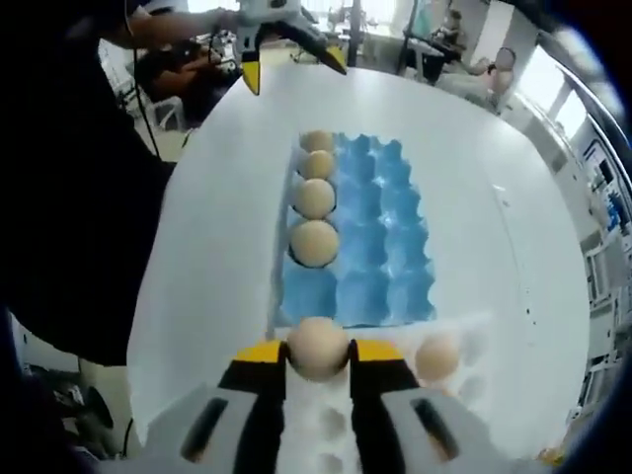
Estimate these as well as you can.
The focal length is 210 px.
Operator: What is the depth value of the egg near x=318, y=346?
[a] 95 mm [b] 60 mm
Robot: a
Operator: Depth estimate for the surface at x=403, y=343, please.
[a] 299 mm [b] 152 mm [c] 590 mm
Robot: b
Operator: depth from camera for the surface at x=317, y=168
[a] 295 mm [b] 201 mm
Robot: b
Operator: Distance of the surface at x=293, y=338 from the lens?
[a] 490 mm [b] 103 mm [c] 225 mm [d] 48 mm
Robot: b
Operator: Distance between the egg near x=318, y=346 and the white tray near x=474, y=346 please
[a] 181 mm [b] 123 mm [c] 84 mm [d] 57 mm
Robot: a
